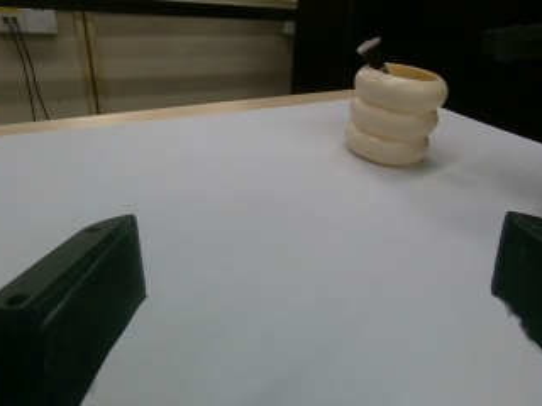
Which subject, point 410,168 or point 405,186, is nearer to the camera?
point 405,186

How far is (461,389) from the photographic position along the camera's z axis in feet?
0.62

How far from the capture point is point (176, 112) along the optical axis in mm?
542

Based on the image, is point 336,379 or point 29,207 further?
point 29,207

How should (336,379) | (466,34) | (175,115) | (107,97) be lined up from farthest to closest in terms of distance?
(107,97), (466,34), (175,115), (336,379)

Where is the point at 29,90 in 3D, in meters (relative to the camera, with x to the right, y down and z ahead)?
(-0.838, -0.392, 1.292)

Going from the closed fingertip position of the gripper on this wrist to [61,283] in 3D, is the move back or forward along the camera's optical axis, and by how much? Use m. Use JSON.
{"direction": "back", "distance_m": 0.053}

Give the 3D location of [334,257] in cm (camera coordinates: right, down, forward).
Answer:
(4.7, 4.1, 27.2)

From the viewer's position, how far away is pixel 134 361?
18.8 centimetres

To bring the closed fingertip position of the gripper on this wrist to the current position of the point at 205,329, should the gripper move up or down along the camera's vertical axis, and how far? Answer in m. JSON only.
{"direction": "down", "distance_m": 0.064}

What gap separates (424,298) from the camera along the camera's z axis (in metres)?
0.24

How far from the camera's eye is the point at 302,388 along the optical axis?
0.603 feet

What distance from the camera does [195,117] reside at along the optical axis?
1.606ft

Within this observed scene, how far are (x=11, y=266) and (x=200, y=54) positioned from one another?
153.2 centimetres

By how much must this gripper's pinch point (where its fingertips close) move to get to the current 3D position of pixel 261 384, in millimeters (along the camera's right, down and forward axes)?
(-17, 84, 70)

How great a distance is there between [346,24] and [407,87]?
3.642 ft

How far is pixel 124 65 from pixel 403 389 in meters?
1.55

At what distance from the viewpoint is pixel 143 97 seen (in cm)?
155.7

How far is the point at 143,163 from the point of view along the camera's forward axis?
0.37m

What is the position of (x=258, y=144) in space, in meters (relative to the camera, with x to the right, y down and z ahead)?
(-0.015, -0.069, 0.435)

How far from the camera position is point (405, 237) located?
304 mm

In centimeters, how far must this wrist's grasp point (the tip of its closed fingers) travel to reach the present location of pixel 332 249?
17.4

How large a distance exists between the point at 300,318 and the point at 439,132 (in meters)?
0.44

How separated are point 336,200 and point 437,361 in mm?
171

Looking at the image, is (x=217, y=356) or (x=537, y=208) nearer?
(x=217, y=356)

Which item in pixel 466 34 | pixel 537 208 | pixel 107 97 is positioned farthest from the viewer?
pixel 107 97

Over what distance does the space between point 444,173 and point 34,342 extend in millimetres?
440
